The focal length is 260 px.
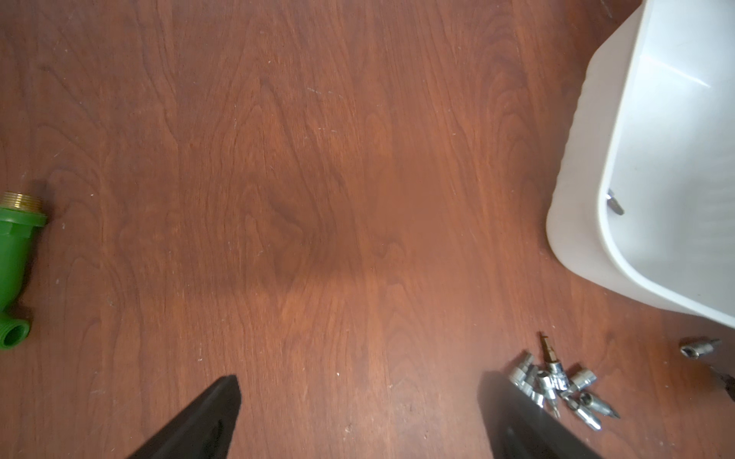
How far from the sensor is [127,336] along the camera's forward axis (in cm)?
20.3

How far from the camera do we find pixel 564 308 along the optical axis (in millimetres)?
228

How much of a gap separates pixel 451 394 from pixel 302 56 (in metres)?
0.311

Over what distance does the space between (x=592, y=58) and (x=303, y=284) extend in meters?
0.337

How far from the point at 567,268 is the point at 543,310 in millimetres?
41

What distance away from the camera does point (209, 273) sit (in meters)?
0.213

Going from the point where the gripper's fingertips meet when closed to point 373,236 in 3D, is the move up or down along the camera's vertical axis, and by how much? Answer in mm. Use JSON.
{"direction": "up", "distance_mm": 48}

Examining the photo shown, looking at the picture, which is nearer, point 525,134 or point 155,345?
point 155,345

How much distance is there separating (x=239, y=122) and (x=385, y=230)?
0.519 feet

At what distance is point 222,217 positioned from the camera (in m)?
0.219

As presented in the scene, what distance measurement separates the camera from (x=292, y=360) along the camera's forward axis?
0.684ft

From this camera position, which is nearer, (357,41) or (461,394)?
(461,394)

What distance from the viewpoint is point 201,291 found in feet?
0.690

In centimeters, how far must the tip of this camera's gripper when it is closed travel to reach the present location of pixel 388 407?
14.1

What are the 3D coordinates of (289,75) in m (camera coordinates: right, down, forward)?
(-0.068, -0.138, 0.238)

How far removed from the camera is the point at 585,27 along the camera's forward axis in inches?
10.43

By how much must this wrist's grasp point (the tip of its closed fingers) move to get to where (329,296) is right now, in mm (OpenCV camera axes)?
(-28, -1, 121)

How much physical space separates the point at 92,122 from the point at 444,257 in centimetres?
32.5

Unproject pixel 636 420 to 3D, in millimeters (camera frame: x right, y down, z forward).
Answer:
(235, 150, 220)

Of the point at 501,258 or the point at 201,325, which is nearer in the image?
the point at 201,325

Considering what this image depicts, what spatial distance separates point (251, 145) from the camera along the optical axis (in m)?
0.228

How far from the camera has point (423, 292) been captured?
0.728ft

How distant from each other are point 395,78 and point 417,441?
0.977 ft

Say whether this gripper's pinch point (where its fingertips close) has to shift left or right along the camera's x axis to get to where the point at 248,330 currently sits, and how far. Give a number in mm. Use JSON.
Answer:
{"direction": "left", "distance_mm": 93}

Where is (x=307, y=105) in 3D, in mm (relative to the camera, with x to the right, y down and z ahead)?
(-51, -110, 236)
